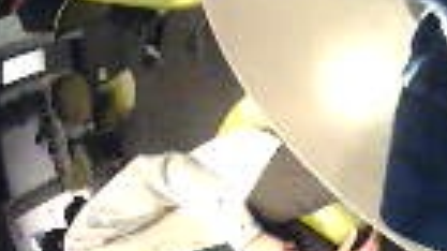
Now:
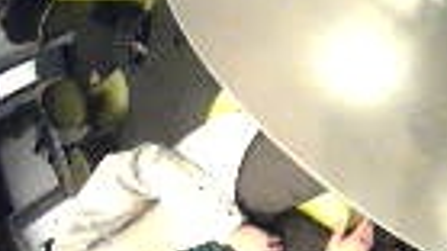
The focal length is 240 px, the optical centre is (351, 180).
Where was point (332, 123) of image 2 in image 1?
[355, 157]
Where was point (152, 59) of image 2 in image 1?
[161, 63]
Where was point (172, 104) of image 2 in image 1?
[172, 107]
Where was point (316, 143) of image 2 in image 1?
[341, 170]
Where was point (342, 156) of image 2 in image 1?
[360, 181]
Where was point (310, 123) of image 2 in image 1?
[337, 155]
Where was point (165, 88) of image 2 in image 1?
[172, 92]
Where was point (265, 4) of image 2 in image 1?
[307, 59]
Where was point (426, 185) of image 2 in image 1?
hidden
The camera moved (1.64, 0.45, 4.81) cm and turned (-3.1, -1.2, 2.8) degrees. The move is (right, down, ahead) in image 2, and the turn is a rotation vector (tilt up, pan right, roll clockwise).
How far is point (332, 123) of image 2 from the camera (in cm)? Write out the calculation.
Match in image 1: (355, 157)
Lens distortion: small
Without the rotation = (355, 157) rotated by (3.1, 1.2, -2.8) degrees = (359, 144)
Parallax in x = 359 - 332 = 27 px
Pixels from centre = 359 - 351 = 8 px
Depth = (focal length * move right - pixels from centre * move ahead) / parallax = (240 * 1.64 - 8 * 4.81) / 27 = (393.6 - 38.48) / 27 = 355.12 / 27 = 13.2 cm
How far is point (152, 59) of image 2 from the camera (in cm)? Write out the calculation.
Match in image 1: (161, 63)
Lens distortion: too large to triangulate
Estimated depth ≈ 129.1 cm
